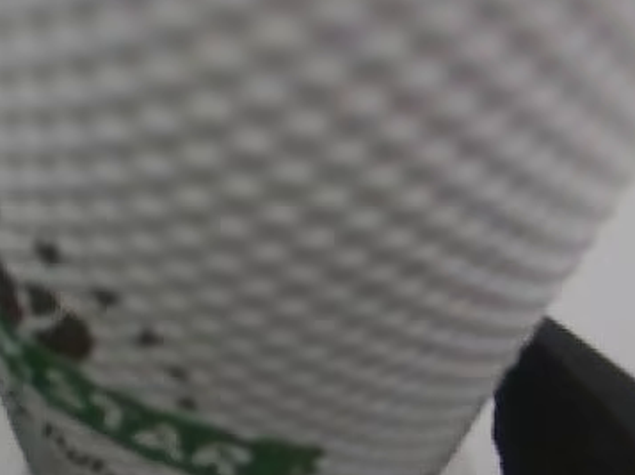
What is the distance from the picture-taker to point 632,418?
0.089 m

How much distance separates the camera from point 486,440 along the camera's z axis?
0.152 metres

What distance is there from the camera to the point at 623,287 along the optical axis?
0.179m

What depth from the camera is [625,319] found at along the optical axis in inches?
6.83

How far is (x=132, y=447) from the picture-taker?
0.080 metres

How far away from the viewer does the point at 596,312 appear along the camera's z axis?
174mm

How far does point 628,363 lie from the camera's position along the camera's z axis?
0.544 ft

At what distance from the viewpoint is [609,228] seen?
0.190 meters

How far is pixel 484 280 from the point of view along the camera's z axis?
0.223ft
